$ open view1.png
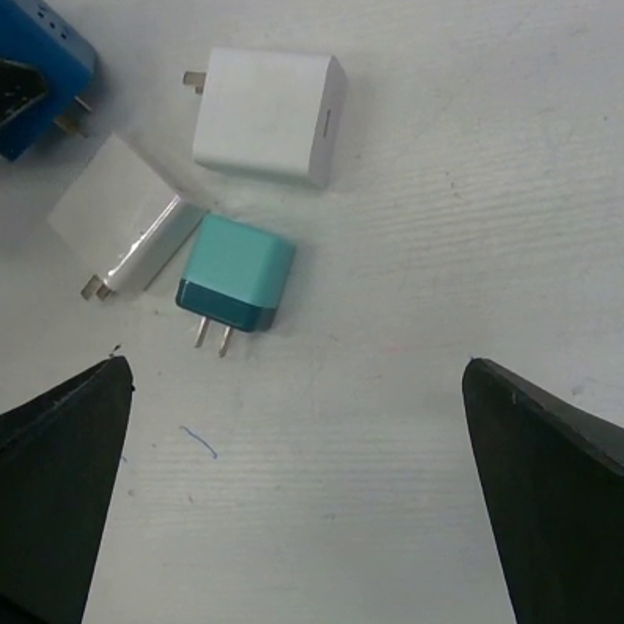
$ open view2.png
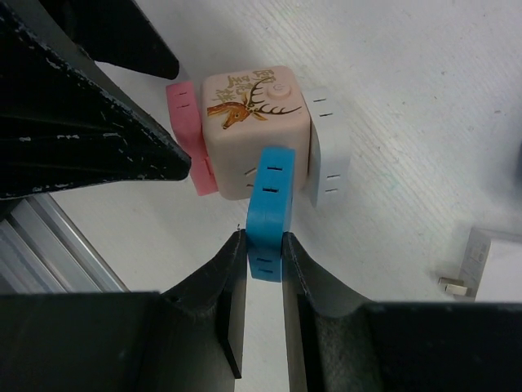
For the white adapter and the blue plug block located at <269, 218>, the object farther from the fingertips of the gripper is the white adapter.
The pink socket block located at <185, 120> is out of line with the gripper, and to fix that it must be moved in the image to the right.
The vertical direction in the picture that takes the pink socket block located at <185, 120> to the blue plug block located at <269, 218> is down.
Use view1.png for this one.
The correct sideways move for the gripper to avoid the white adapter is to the right.
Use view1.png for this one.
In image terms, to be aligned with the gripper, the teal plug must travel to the right.
